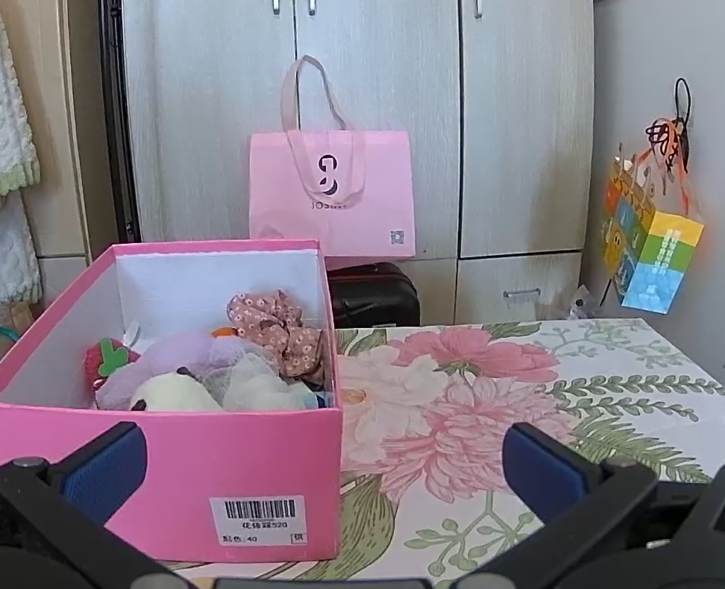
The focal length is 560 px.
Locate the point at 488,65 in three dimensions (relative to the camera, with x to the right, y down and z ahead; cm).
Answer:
(28.0, -49.5, 112.1)

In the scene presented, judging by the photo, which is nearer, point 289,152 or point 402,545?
point 402,545

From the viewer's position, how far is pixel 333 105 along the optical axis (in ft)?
3.599

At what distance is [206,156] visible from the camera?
108.6cm

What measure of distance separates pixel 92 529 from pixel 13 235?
128.8 cm

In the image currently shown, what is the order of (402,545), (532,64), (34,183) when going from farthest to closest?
(532,64) > (34,183) > (402,545)

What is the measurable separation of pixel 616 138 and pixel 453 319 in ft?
1.920

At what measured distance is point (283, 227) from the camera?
1.030 meters

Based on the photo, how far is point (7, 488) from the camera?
0.074 metres

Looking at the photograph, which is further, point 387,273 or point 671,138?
point 387,273

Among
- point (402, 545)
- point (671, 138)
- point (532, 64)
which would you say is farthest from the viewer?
point (532, 64)

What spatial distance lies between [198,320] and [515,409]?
30.9cm

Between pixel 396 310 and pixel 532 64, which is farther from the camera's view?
pixel 532 64

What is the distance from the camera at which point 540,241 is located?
4.270 feet

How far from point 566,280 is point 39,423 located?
4.300 feet

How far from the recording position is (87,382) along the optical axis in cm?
41.7

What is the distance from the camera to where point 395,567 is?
295mm

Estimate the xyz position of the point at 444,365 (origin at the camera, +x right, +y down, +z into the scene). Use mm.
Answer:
(78, 67, 520)

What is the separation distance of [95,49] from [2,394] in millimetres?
1182

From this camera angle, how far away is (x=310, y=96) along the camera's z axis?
108.1cm

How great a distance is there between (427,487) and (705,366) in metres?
0.763

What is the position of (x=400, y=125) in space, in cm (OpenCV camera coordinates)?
(8.3, -35.5, 113.7)

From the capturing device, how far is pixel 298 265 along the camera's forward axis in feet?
1.691
